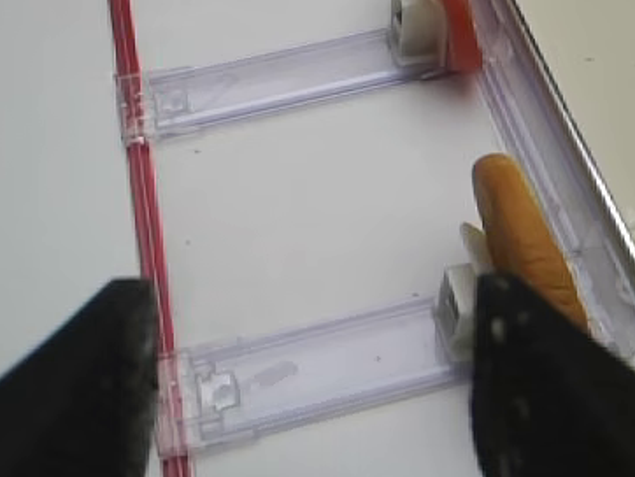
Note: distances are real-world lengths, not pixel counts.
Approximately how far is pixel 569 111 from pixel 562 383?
29.7 centimetres

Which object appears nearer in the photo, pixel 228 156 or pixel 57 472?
pixel 57 472

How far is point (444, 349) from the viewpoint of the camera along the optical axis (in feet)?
1.12

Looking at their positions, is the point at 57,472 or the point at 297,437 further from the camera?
the point at 297,437

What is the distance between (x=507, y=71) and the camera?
397 mm

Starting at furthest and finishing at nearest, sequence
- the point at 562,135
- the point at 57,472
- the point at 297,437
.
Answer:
the point at 562,135
the point at 297,437
the point at 57,472

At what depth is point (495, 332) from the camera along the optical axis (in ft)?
0.35

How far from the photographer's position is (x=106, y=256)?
1.211 feet

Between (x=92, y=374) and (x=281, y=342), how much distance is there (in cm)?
25.7

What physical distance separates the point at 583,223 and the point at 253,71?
167 millimetres

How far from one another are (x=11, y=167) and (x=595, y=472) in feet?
1.18

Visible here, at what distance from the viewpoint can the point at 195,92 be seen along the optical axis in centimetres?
40.5

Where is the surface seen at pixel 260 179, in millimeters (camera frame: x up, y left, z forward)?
(26, 25, 381)

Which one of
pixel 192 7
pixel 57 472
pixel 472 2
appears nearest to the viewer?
pixel 57 472

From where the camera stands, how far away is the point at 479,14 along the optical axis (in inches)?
15.66

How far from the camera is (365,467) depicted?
0.32 meters

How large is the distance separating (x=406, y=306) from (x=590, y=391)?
26.4cm

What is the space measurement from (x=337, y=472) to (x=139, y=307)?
0.756ft

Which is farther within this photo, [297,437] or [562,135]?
[562,135]

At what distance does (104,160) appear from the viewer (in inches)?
15.41

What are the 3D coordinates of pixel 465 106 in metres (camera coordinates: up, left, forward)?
(0.061, -0.068, 0.392)

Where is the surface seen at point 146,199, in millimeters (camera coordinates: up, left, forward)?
(17, 76, 380)

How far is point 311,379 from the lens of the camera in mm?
340
